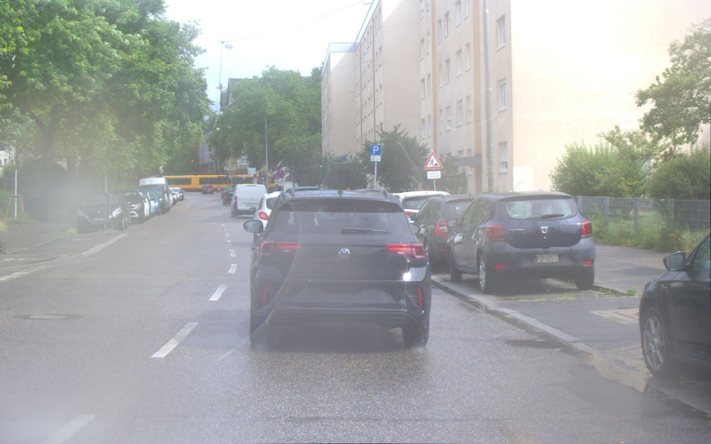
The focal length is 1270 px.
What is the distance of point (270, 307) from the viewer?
11.6m

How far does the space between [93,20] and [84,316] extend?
74.6ft

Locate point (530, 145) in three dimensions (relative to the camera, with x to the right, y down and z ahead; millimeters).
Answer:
(7520, -3010, 53754)

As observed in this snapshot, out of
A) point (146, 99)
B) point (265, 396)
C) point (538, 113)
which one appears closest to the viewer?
point (265, 396)

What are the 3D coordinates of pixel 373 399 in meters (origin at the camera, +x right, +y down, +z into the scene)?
(0.16, 1.36, 9.54)

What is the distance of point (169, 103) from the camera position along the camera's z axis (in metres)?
59.2

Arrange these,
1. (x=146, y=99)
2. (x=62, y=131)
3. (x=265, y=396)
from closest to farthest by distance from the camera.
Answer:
1. (x=265, y=396)
2. (x=146, y=99)
3. (x=62, y=131)

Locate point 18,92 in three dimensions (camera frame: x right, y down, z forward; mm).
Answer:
(-9509, -3528, 36019)

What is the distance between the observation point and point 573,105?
176 feet

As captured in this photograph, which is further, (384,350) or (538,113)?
(538,113)

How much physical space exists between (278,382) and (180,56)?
52725 millimetres

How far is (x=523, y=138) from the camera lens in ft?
177

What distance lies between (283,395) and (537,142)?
45.3 metres

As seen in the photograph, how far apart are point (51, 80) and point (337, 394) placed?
88.5ft

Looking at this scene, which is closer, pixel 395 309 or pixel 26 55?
pixel 395 309

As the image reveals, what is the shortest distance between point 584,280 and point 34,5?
844 inches

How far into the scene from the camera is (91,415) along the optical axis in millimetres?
8626

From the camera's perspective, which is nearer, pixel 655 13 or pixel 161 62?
pixel 655 13

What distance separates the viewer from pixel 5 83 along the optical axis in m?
33.2

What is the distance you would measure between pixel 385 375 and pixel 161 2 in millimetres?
52272

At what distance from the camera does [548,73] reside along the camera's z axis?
176 ft

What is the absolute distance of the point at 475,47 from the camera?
6748cm

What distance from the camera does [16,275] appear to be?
21718 mm
